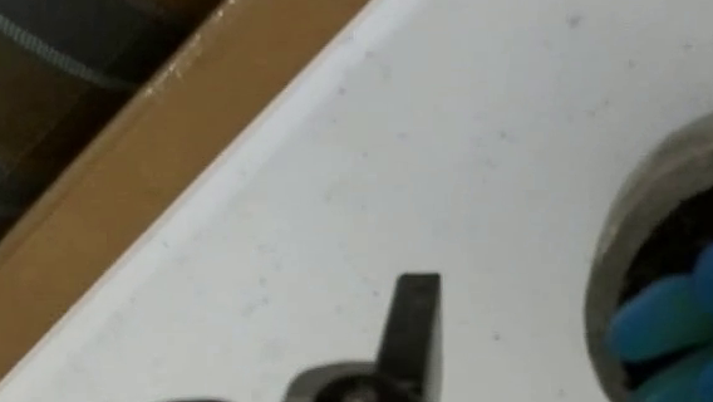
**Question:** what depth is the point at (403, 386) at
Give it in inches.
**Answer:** 4.8 in.

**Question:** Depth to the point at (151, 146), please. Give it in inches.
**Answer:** 9.8 in.

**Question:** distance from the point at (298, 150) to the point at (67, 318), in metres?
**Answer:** 0.073 m.

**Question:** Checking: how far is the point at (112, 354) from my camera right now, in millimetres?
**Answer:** 230 mm.

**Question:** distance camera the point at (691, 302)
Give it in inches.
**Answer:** 5.0 in.

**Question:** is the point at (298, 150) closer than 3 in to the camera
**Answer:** No.

